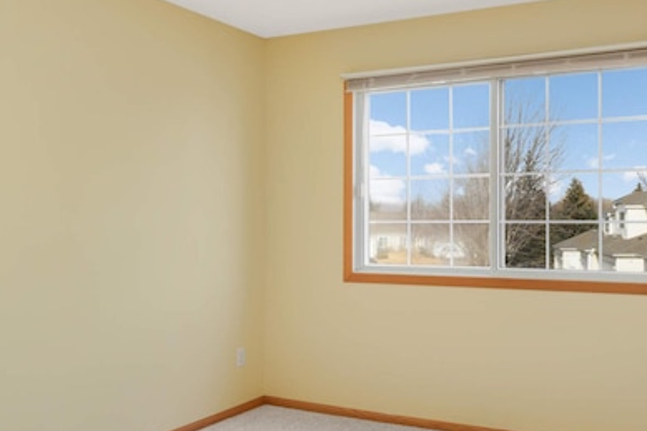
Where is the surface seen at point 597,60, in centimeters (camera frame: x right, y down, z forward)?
(143, -80, 354)

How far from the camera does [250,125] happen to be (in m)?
4.56

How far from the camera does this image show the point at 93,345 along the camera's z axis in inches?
139

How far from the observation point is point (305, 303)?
14.9ft

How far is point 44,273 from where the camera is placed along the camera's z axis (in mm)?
3295

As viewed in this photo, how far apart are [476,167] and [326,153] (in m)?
0.97

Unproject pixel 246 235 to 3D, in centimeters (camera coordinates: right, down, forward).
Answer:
(-49, 13, 455)

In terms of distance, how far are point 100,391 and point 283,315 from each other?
136 centimetres

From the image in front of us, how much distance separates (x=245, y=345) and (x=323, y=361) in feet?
1.70

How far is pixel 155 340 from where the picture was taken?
3885mm

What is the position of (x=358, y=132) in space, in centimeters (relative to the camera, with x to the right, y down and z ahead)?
(22, -52, 440)

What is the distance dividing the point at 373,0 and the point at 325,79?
0.75 m

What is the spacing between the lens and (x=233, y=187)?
444 cm

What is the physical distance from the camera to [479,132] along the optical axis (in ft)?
13.2

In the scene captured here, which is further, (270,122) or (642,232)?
(270,122)

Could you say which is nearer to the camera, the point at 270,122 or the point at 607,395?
the point at 607,395

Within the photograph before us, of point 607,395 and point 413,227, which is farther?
point 413,227

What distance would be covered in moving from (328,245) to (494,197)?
43.8 inches

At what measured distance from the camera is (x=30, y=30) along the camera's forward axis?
3.23 meters

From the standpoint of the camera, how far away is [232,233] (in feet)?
14.5

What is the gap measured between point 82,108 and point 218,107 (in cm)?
100
